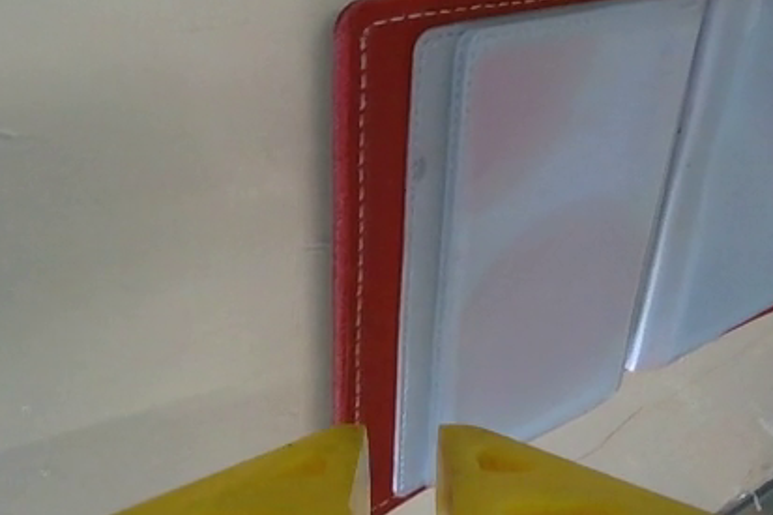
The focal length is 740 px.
Input: Could you tell me how far to the left or right the card holder at (577, 208) is from the fingers (centimetres)? Reply in plain English.
Output: To line the gripper up with the card holder at (577, 208), it needs to move 3.4 cm to the right.
Input: Along the line the hand is pointing, how far ahead of the fingertips does the card holder at (577, 208) lie (centimetres)? Reply in plain English.
Output: Ignoring sideways offset, the card holder at (577, 208) is ahead of the fingertips along the approach axis by 5.7 cm.
